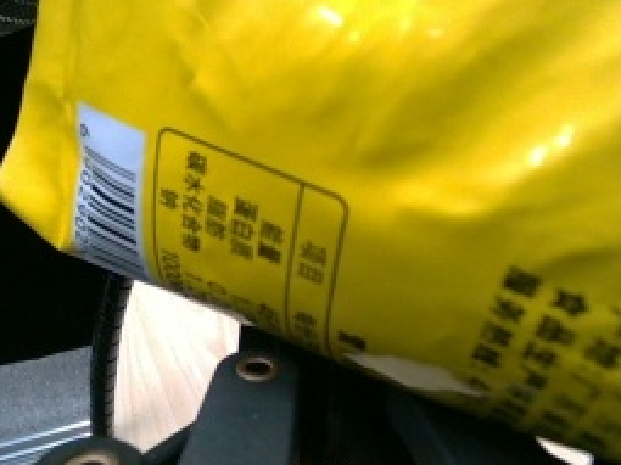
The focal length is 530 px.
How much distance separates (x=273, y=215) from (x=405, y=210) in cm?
1.6

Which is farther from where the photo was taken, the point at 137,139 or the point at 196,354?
the point at 196,354

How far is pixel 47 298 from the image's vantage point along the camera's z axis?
1.04 metres

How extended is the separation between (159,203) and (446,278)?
37mm

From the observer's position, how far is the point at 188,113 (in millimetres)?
63

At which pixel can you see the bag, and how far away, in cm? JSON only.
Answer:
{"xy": [429, 135], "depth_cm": 5.4}

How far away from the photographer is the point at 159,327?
354 mm

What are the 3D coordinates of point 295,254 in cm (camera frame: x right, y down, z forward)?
(-0.2, 0.3, 6.4)

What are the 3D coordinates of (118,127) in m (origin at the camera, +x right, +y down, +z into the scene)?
(-0.025, -0.014, 0.067)

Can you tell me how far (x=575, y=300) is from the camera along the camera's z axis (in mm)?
52

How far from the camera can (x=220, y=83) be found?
60 millimetres

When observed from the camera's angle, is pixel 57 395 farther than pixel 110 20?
Yes

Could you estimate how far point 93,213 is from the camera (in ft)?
0.24

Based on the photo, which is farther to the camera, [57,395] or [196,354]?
[57,395]

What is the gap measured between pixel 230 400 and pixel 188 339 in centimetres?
28.6

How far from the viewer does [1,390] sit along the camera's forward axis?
1269mm

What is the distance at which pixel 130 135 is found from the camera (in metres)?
0.07

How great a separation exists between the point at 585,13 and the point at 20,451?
1.34 metres
